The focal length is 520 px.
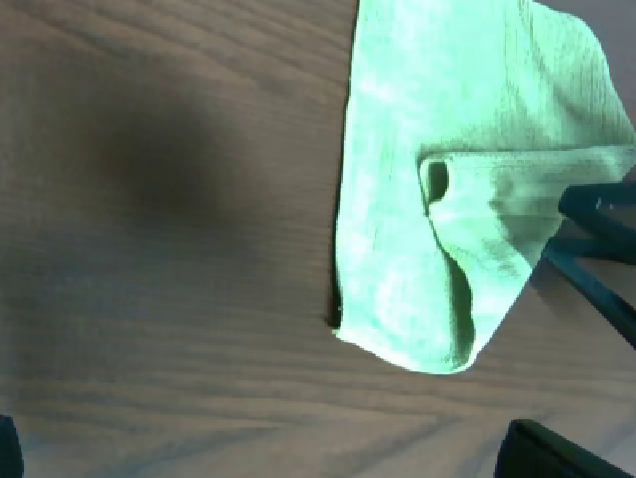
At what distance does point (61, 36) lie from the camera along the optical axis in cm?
24.0

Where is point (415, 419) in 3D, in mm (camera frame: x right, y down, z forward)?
(53, 100, 292)

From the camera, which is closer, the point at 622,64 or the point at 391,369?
the point at 391,369

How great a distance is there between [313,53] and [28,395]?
0.242 meters

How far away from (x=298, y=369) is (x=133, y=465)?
0.091 metres

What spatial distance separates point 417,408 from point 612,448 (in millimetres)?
167

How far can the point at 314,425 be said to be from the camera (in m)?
0.259

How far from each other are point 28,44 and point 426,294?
0.813 ft

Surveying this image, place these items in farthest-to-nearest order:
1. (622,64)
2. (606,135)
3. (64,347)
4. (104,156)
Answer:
(622,64), (606,135), (104,156), (64,347)

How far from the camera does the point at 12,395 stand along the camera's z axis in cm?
19.3

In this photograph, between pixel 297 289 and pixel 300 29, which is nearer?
pixel 297 289

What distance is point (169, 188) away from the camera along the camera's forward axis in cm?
25.0

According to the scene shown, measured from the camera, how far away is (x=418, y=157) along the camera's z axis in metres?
0.339

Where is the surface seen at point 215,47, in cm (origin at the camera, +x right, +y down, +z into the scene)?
(-5.7, -10.5, 28.4)

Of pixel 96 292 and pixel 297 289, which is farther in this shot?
pixel 297 289

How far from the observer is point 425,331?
307 millimetres

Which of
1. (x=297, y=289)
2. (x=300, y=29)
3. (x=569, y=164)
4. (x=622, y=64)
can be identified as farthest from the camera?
(x=622, y=64)

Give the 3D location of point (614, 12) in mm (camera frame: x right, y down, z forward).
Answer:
(267, -206, 515)

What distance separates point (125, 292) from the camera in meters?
0.226

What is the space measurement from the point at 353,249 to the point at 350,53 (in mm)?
127

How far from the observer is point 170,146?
0.837ft

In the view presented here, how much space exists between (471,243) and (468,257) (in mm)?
12

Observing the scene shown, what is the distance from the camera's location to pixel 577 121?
0.421m
